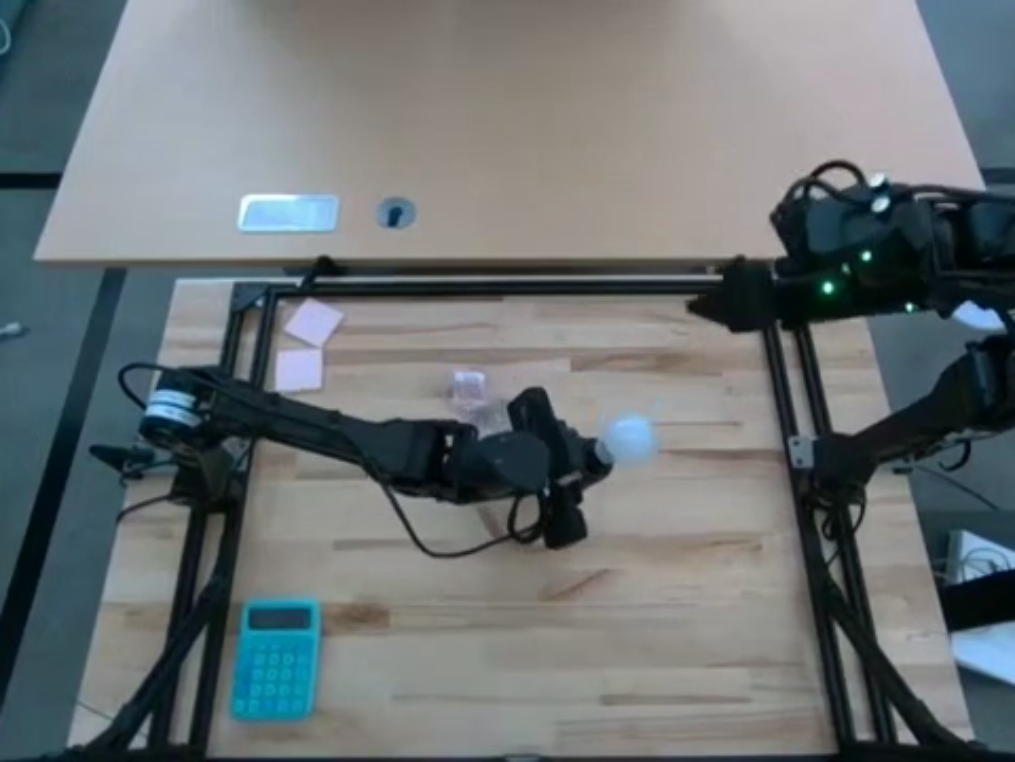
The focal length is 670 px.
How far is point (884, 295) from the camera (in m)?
0.55
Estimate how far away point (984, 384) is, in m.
0.68
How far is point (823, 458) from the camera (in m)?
0.91
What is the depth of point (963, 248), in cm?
50.6
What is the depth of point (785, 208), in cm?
58.1
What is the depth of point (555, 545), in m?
0.77
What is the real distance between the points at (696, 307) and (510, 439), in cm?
22.2
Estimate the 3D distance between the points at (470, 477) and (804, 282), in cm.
36.5
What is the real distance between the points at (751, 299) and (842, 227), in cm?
9.1
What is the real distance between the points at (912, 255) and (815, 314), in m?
0.10
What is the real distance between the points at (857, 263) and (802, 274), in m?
0.09
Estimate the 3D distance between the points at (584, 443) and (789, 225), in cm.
36.1
